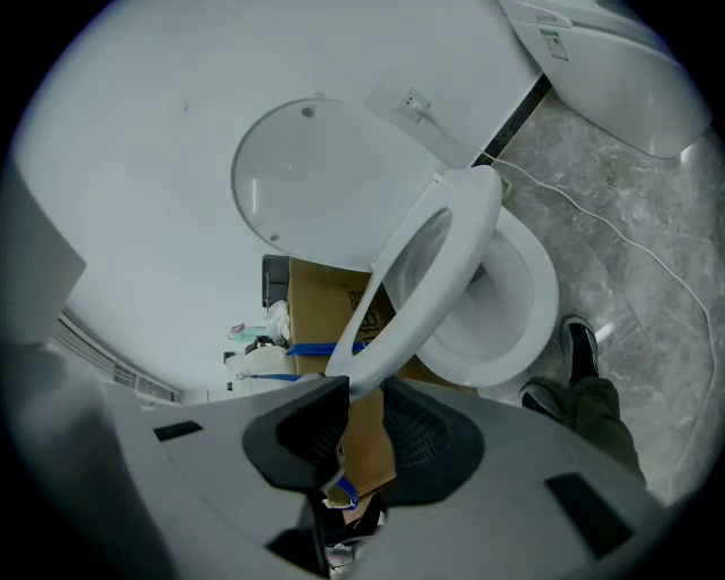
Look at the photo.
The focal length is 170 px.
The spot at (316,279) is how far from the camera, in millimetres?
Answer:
around 567 millimetres
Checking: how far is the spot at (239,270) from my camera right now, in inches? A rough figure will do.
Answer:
around 28 inches
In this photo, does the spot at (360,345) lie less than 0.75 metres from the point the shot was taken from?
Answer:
yes
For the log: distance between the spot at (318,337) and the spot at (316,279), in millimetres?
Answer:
around 208 millimetres
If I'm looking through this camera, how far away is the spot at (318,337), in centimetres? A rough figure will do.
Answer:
around 44 centimetres
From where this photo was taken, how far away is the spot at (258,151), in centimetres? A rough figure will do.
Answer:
around 24 centimetres
